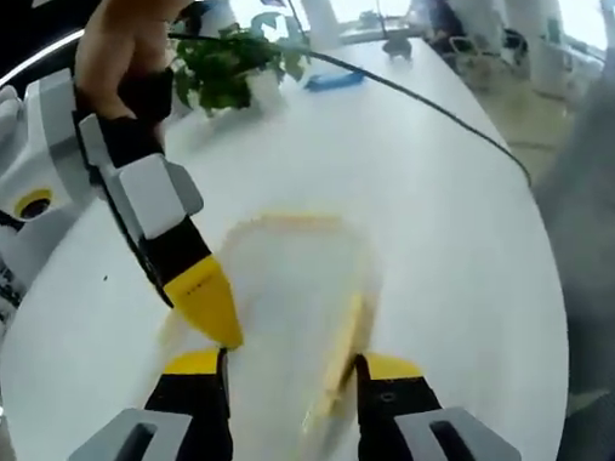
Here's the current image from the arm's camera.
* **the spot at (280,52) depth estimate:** 577 mm
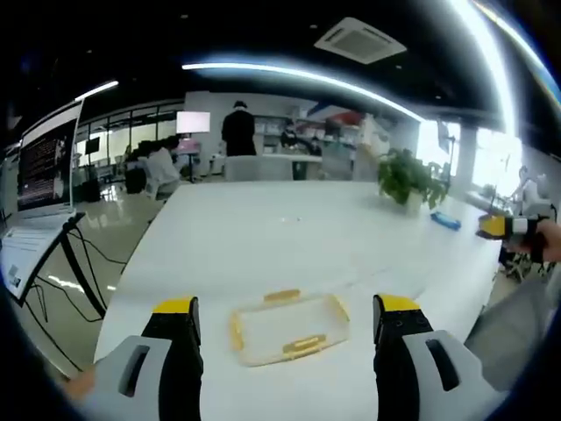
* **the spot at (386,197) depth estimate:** 1004 mm
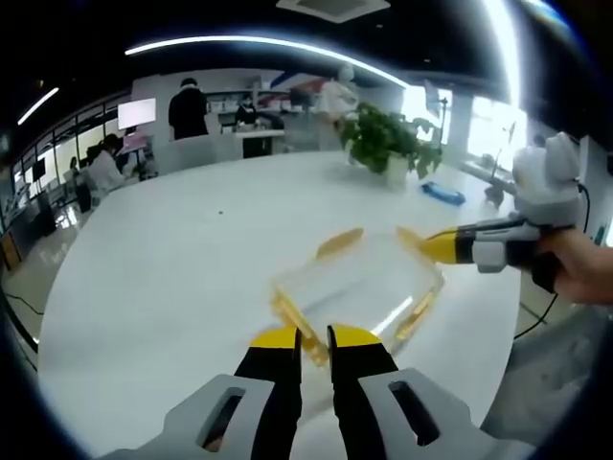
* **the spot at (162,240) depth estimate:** 326 mm
